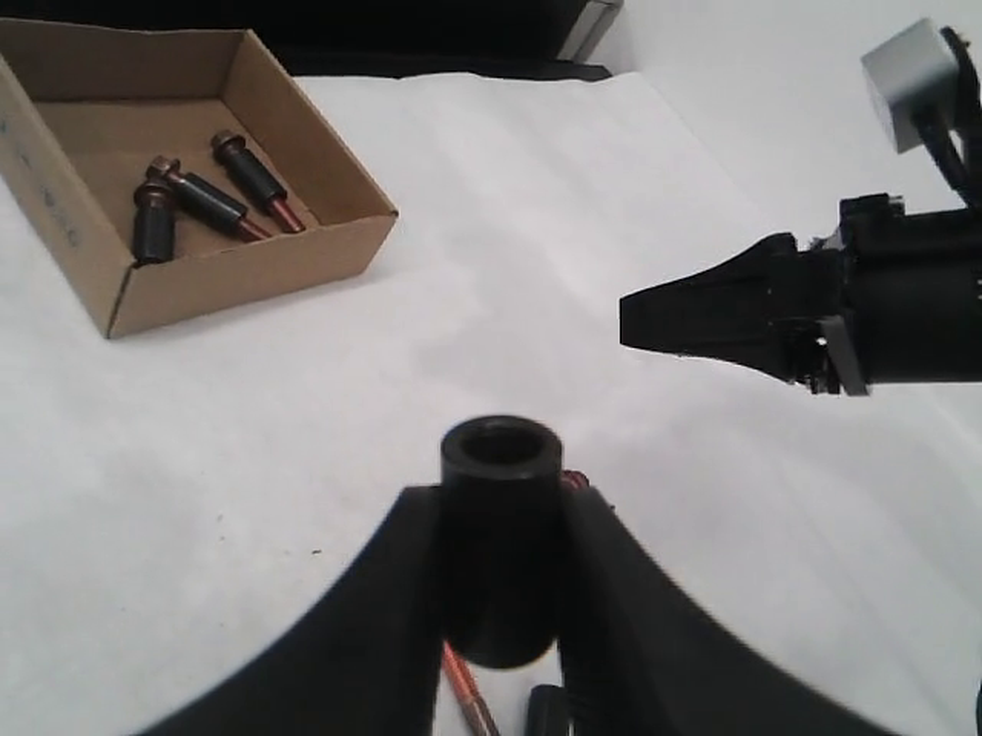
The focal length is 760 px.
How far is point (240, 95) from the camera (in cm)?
45.4
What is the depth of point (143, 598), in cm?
27.6
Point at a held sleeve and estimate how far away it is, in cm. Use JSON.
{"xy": [500, 560], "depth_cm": 10.4}
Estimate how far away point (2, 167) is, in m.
0.352
